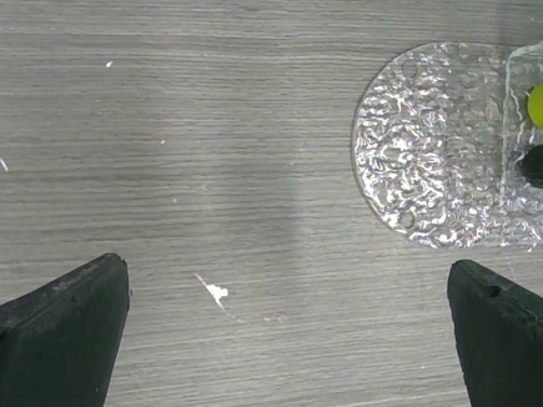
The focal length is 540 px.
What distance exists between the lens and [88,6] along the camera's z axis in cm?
26.6

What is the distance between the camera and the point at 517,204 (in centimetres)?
31.5

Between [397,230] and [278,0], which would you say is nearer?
[278,0]

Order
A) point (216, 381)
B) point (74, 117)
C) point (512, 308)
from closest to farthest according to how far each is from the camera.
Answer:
point (512, 308) < point (74, 117) < point (216, 381)

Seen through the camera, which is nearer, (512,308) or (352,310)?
(512,308)

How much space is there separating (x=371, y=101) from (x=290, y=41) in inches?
2.15

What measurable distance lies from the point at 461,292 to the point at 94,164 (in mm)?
197

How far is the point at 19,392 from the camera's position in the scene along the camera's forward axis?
9.3 centimetres

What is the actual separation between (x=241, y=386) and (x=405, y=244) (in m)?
0.12

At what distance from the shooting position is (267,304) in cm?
29.3

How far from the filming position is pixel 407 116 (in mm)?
299

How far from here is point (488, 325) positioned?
116 millimetres

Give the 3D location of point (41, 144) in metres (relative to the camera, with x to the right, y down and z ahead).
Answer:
(-0.111, -0.029, 0.266)

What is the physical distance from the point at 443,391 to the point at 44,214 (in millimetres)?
244

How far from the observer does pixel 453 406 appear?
12.53 inches

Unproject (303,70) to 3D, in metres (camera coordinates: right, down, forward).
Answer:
(0.018, -0.071, 0.287)

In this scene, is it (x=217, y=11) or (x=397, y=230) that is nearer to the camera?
(x=217, y=11)

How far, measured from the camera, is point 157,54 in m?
0.27

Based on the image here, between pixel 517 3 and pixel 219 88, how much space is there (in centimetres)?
18.2

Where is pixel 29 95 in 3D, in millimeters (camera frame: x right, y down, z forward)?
(-116, -52, 264)

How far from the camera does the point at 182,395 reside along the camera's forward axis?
288 mm

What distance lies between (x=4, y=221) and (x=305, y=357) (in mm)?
170

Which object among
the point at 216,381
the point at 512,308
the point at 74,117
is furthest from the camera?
the point at 216,381
